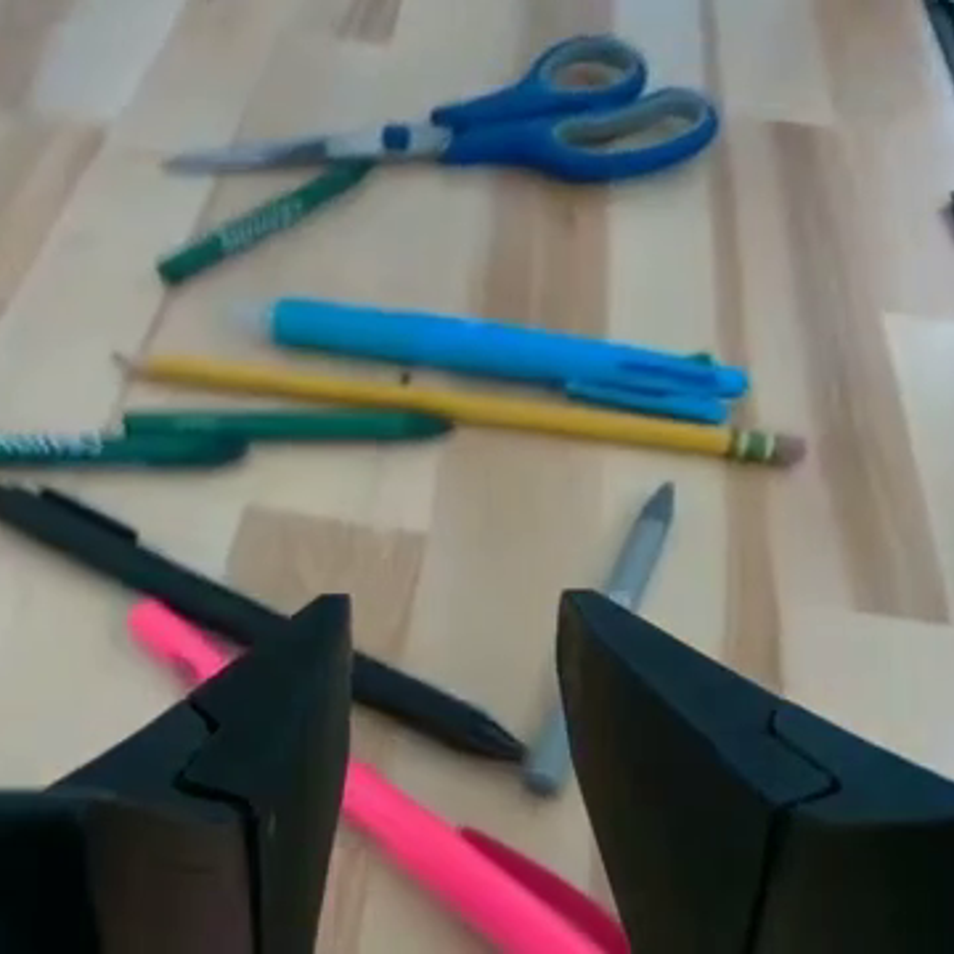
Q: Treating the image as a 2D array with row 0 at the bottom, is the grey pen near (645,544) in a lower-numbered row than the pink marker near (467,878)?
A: no
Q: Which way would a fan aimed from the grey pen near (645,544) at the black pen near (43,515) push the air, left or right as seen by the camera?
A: left
